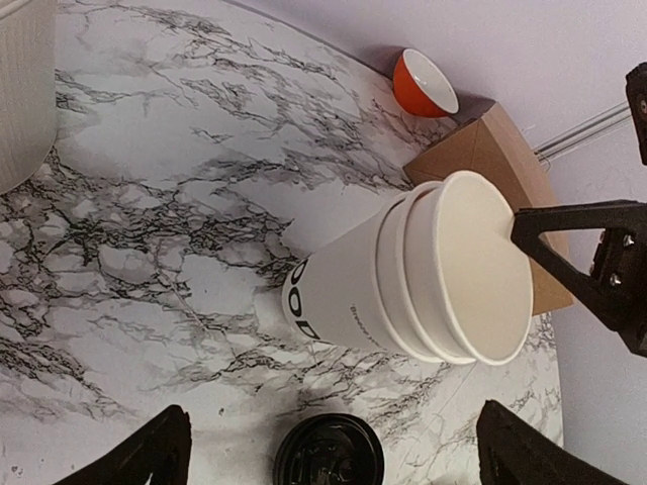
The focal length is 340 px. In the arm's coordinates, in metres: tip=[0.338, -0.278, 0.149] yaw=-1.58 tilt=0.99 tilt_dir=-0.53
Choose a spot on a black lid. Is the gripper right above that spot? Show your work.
Black lid: at (329, 449)
Going straight down, the gripper lands at: (204, 397)
Offset right in the image: about 0.084 m
Offset up in the image: about -0.038 m
Image right, in the arm's axes = (cos(yaw), sin(yaw)) = (cos(-1.58), sin(-1.58)) = (-0.009, -1.000)
Image up, in the arm's axes = (-sin(yaw), cos(yaw)) = (1.000, -0.009)
Move = offset right * image right + offset up * image up = 0.084 * (-0.009, -1.000) + (-0.038) * (1.000, -0.009) = (-0.039, -0.084) m
New position = tip + move = (0.338, -0.278) + (-0.039, -0.084) = (0.299, -0.362) m
Length of the move = sqrt((-0.039)^2 + (-0.084)^2) = 0.093 m
Lined up (within 0.02 m)? 0.093 >= 0.02, so no
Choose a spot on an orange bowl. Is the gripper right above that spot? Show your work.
Orange bowl: at (421, 98)
Going straight down, the gripper lands at: (204, 397)
Offset right in the image: about 0.224 m
Offset up in the image: about 0.354 m
Image right, in the arm's axes = (cos(yaw), sin(yaw)) = (cos(-1.58), sin(-1.58)) = (-0.009, -1.000)
Image up, in the arm's axes = (-sin(yaw), cos(yaw)) = (1.000, -0.009)
Move = offset right * image right + offset up * image up = 0.224 * (-0.009, -1.000) + 0.354 * (1.000, -0.009) = (0.352, -0.227) m
New position = tip + move = (0.338, -0.278) + (0.352, -0.227) = (0.690, -0.505) m
Length of the move = sqrt(0.352^2 + (-0.227)^2) = 0.419 m
Lined up (within 0.02 m)? 0.419 >= 0.02, so no
